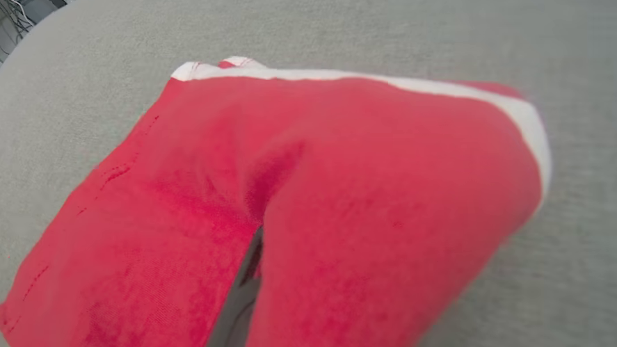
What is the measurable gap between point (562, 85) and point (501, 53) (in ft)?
0.09

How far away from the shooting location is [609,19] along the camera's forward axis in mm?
139

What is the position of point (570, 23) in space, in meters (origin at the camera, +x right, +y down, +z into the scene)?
(0.101, -0.058, 0.145)

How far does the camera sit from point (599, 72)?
129 mm

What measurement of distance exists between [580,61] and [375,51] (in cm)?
8.2

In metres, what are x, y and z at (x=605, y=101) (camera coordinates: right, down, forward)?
(0.098, -0.024, 0.123)

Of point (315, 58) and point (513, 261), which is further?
point (315, 58)

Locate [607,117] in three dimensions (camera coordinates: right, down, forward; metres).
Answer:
(0.097, -0.018, 0.120)

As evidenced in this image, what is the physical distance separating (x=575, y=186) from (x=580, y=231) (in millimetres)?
15

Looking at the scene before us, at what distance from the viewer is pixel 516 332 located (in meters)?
0.10

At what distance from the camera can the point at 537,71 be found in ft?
0.46

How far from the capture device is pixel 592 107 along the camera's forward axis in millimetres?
124

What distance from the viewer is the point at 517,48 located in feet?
0.49

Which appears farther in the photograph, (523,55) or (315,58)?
(315,58)

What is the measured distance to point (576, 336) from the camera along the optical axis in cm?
9.5

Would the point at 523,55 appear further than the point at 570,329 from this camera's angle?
Yes

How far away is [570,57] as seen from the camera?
5.39 inches

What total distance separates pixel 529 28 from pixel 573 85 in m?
0.04

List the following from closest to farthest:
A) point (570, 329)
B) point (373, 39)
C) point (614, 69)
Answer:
point (570, 329), point (614, 69), point (373, 39)

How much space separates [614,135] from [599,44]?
4.1cm

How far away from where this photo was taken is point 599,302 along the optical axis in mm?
96

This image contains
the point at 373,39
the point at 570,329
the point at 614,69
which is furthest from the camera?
the point at 373,39

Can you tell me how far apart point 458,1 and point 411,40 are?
0.03 m
